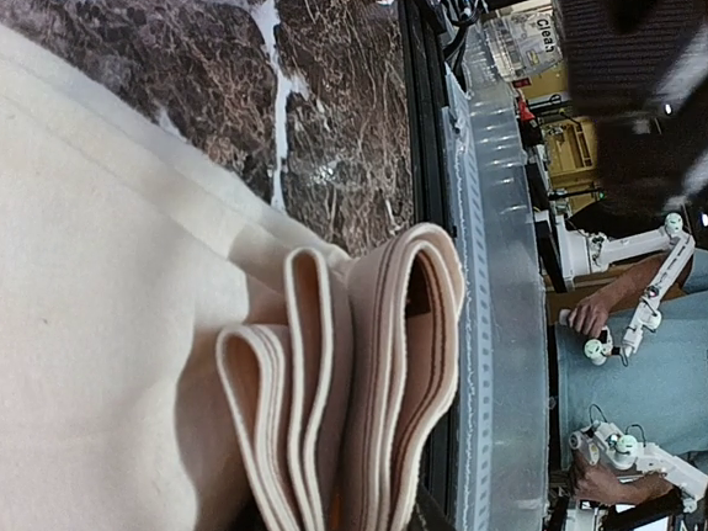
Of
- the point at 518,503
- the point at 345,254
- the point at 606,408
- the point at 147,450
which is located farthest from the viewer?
the point at 606,408

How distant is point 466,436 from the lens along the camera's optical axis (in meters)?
0.22

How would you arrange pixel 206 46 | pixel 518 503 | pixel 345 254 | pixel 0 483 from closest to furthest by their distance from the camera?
pixel 0 483
pixel 206 46
pixel 345 254
pixel 518 503

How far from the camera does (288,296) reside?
0.08m

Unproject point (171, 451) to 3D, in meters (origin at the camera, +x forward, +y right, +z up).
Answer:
(0.062, -0.031, -0.032)

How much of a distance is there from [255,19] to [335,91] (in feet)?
0.15

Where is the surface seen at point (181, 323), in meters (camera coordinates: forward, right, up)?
(0.069, -0.030, -0.010)

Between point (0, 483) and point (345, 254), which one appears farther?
point (345, 254)

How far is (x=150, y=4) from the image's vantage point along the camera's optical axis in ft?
0.28

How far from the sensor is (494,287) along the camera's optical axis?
320 mm

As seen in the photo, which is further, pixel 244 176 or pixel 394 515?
pixel 244 176

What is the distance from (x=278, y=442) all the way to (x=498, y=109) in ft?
1.91

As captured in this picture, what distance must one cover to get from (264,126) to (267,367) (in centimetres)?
7.6

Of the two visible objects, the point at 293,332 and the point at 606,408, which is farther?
the point at 606,408

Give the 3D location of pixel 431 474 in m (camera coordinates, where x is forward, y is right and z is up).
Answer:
(0.185, 0.039, -0.101)

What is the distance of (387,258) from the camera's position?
8.4 cm

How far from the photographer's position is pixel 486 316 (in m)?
0.29

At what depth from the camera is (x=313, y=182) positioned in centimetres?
13.5

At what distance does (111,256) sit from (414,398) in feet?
0.20

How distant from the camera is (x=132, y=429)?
0.190 ft

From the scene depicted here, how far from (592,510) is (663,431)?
0.24 metres

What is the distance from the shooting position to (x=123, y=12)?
7.8 centimetres

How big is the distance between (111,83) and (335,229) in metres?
0.09
